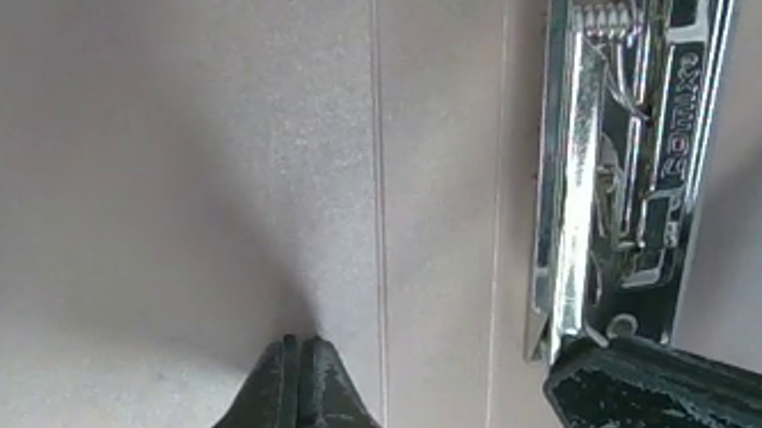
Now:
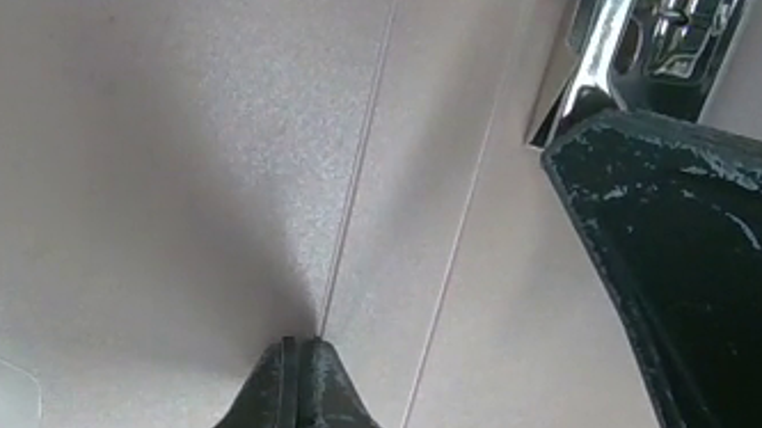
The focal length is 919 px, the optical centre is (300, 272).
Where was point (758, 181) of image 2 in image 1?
moved
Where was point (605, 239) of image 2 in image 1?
moved
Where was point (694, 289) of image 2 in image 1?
moved
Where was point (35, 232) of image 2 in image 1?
out of view
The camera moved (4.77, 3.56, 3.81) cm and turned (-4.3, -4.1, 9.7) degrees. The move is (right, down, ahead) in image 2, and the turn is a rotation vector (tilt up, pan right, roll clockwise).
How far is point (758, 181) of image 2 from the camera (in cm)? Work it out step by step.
In image 1: it moved, so can't triangulate
Depth ~ 11.7 cm
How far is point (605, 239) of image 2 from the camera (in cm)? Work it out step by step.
In image 1: it moved, so can't triangulate
Depth ~ 13.6 cm
